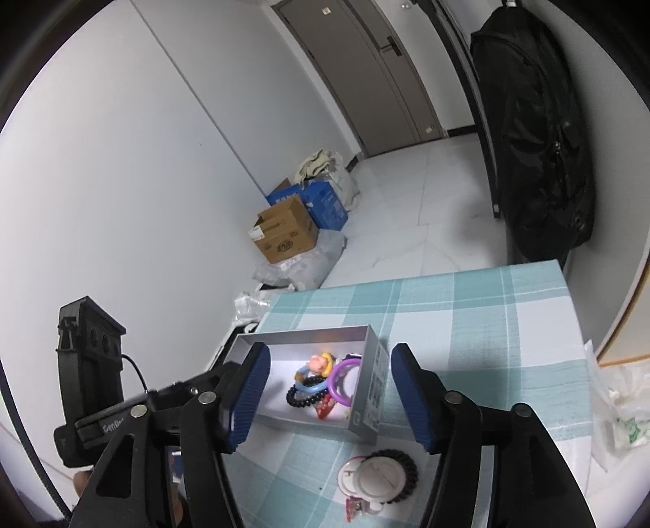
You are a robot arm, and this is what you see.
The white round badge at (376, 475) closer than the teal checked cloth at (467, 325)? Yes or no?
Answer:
yes
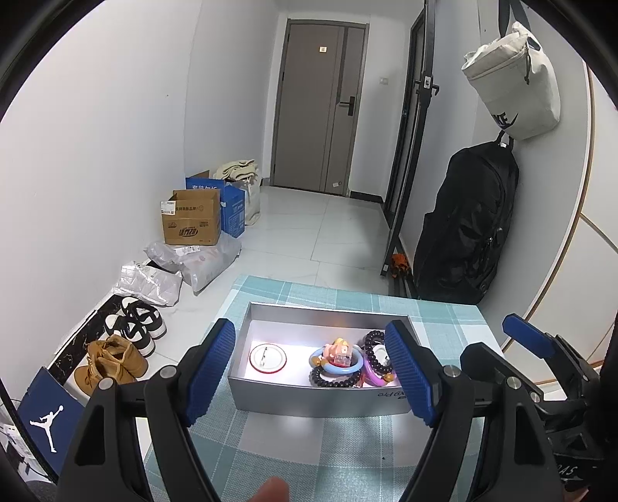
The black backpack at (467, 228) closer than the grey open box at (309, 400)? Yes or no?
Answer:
no
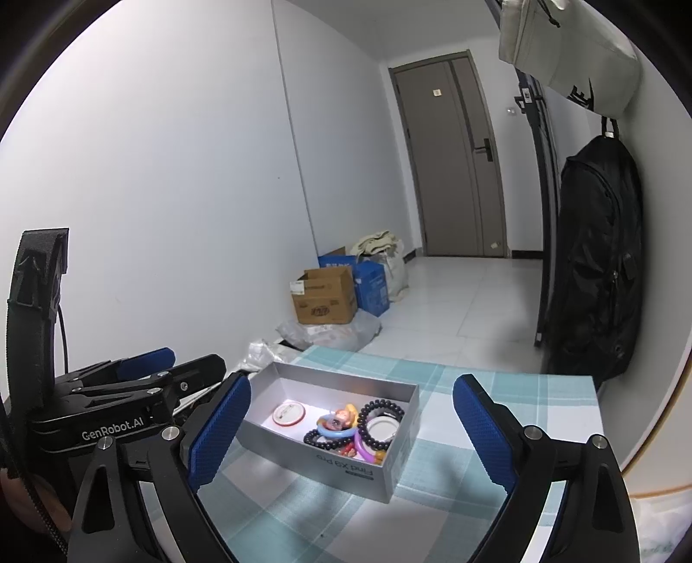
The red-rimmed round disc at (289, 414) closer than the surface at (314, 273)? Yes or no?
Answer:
yes
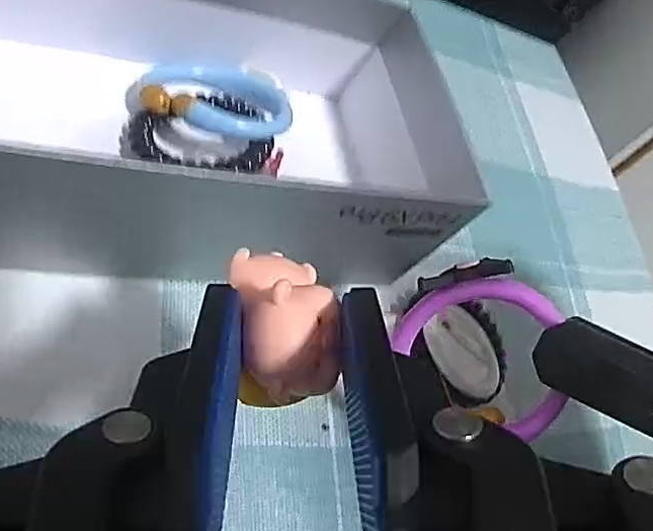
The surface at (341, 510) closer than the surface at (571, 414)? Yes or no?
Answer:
yes
